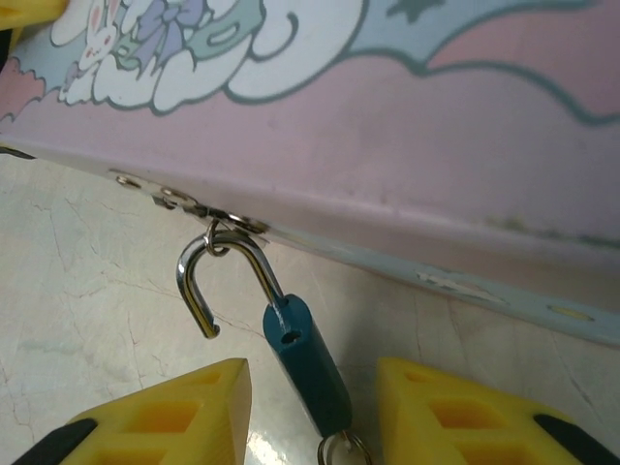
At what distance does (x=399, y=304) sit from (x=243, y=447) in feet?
0.17

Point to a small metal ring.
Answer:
(339, 451)

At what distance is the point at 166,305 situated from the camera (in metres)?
0.16

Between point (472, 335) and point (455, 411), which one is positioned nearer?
point (455, 411)

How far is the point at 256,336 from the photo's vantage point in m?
0.13

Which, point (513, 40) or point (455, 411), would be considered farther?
point (455, 411)

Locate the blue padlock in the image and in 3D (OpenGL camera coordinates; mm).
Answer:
[308, 366], at (1, -29, -82)

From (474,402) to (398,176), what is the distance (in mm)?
58

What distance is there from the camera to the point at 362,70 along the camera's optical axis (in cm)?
3.6

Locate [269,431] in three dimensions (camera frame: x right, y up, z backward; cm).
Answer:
(-1.1, -5.9, -11.4)

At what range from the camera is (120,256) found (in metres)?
0.18

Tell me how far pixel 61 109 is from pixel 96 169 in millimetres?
16

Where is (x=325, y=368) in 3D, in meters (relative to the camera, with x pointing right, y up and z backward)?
(0.004, -0.029, -0.083)

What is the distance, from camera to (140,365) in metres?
0.15

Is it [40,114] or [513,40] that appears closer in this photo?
[513,40]

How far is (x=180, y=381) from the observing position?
7.8 centimetres

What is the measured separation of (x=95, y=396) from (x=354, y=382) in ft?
0.40

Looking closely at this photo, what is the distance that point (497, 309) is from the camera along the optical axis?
0.09 metres

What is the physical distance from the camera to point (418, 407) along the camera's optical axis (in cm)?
6.7
